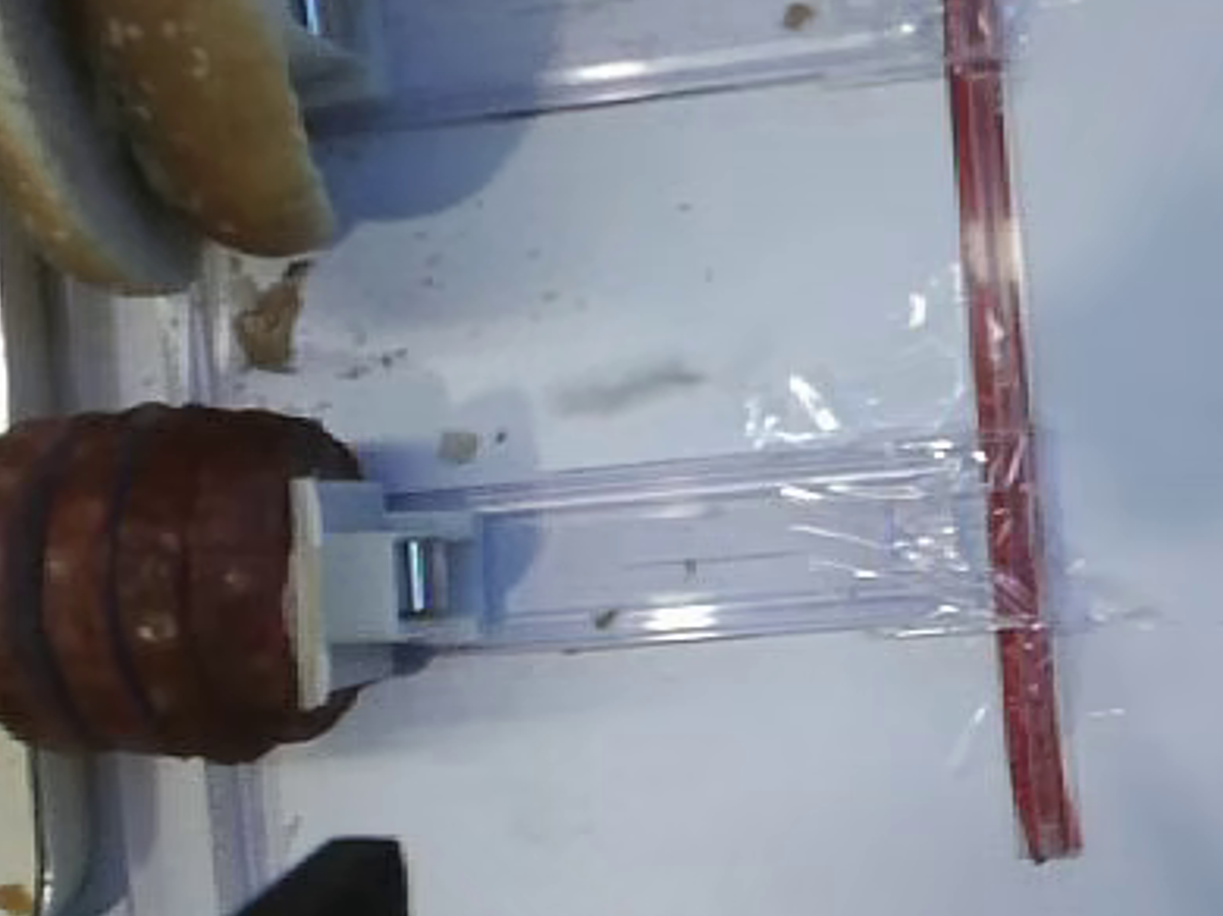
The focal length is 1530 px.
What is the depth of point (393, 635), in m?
0.27
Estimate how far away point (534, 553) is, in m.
0.31
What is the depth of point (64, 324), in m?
0.32
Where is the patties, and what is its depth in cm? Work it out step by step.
Position in the image: (127, 585)
Edges: (137, 751), (151, 406)
Size in pixels = √((151 − 137)² + (751 − 406)²) = 345 px
Physical size ≈ 6.1 cm
Distance = focal length × physical size / size in pixels = 1530 × 6.1 / 345 = 27.1 cm
